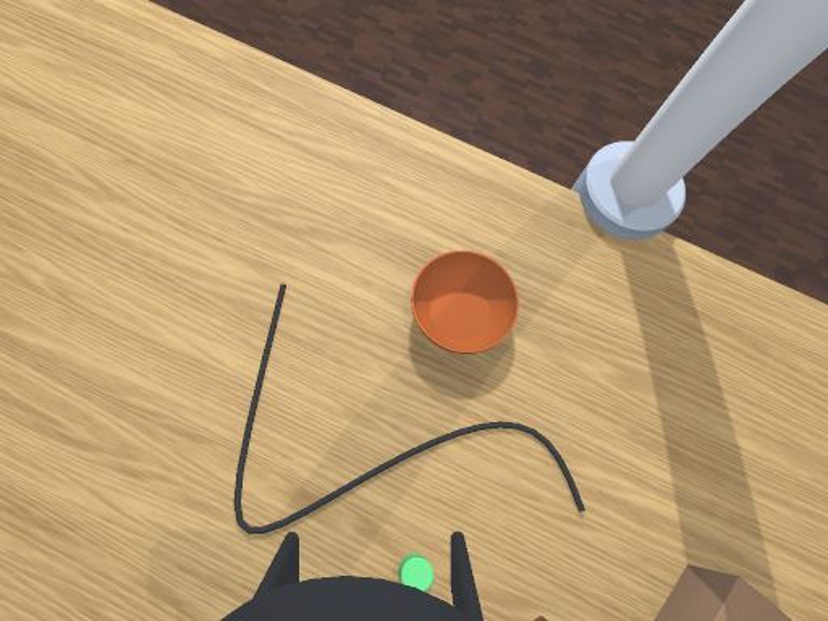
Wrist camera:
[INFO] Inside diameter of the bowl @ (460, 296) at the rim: 8 cm
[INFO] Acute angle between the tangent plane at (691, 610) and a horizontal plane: 90°
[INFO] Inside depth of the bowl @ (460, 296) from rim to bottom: 3 cm
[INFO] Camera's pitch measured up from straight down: 19°
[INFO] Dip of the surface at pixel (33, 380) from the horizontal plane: 0°
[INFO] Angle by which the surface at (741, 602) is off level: 0°
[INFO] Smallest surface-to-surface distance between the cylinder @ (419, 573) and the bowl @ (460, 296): 14 cm
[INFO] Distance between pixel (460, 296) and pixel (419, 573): 21 cm
